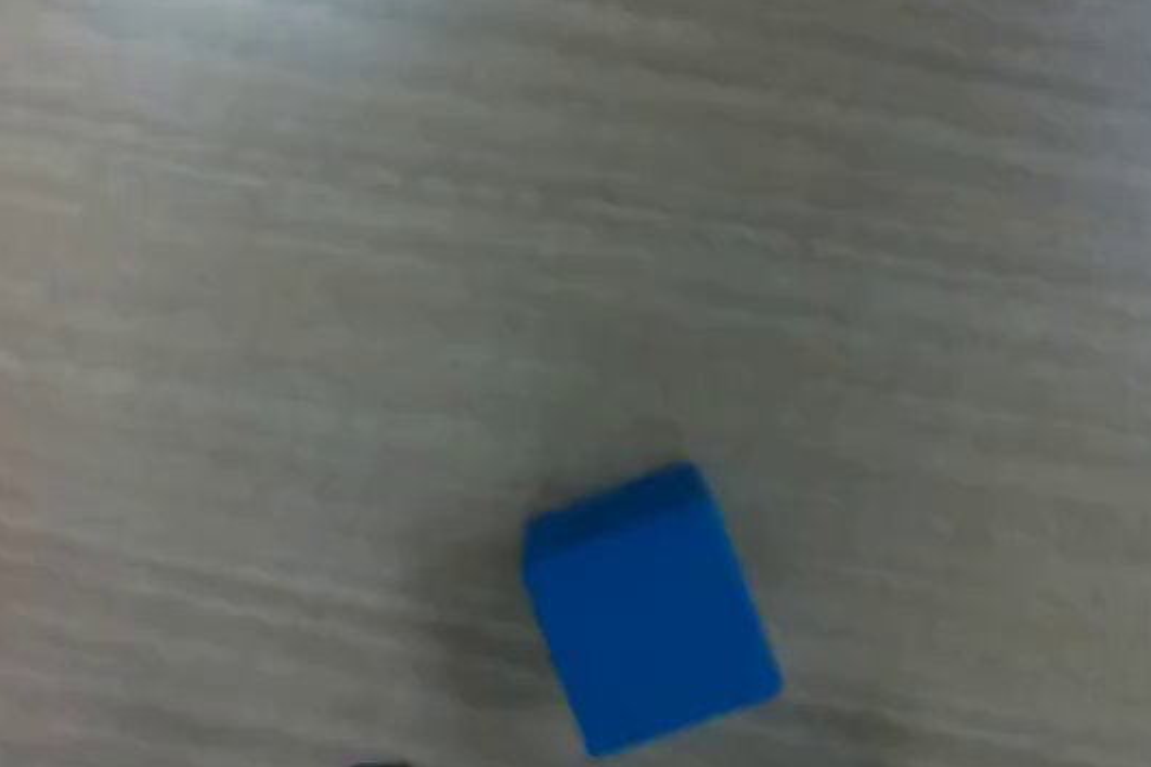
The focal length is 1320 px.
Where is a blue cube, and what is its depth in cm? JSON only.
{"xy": [649, 618], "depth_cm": 16.0}
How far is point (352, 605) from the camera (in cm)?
18.8
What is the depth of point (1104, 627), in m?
0.183
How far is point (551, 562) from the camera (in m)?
0.160
